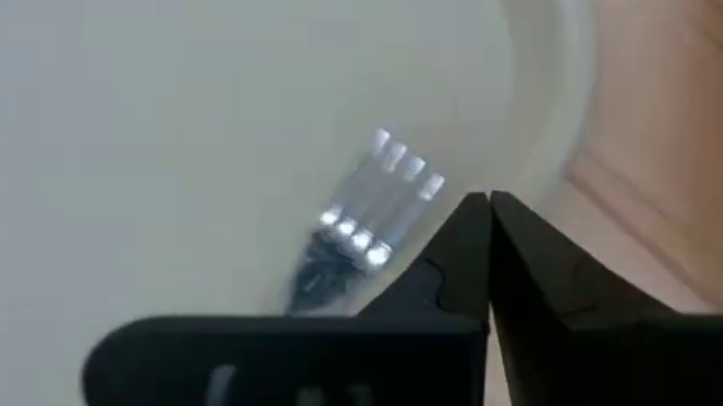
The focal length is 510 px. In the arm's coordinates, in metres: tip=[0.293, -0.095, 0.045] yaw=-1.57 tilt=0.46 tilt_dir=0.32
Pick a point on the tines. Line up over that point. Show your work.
Tines: at (377, 199)
Spot straight below the gripper: (493, 202)
Gap right in the picture ~ -0.037 m
Gap up in the picture ~ 0.000 m
Picture right, in the arm's axes = (cos(yaw), sin(yaw)) = (cos(-1.57), sin(-1.57)) = (0.001, -1.000)
Picture up, in the arm's axes = (-sin(yaw), cos(yaw)) = (1.000, 0.001)
Move = gap right * picture right + gap up * picture up = -0.037 * (0.001, -1.000) + 0.000 * (1.000, 0.001) = (0.000, 0.037) m
Goal = tip + move = (0.293, -0.095) + (0.000, 0.037) = (0.293, -0.058) m
Distance to move = sqrt(0.000**2 + 0.037**2) = 0.037 m
Lined up before the move (within 0.02 m)? 0.037 >= 0.02, so no
